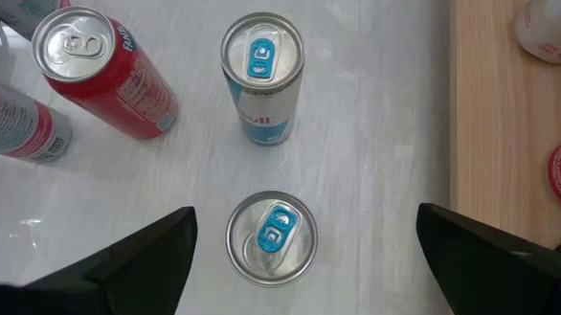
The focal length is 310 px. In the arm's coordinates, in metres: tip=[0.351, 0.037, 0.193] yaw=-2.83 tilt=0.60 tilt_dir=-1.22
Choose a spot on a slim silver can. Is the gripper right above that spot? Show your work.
Slim silver can: at (270, 237)
Going straight down, the gripper lands at: (300, 234)
Error right in the image ≈ -0.016 m
Error up in the image ≈ -0.002 m
Image right, in the arm's axes = (cos(yaw), sin(yaw)) = (cos(-2.83), sin(-2.83)) = (-0.952, -0.307)
Image up, in the arm's axes = (-sin(yaw), cos(yaw)) = (0.307, -0.952)
Move = error right · image right + error up · image up = -0.016 · (-0.952, -0.307) + (-0.002) · (0.307, -0.952) = (0.015, 0.007) m
New position = tip + move = (0.351, 0.037) + (0.015, 0.007) = (0.366, 0.044) m
Distance to move = √(0.015² + 0.007²) = 0.017 m
Lined up (within 0.02 m)? 0.017 < 0.02, so yes
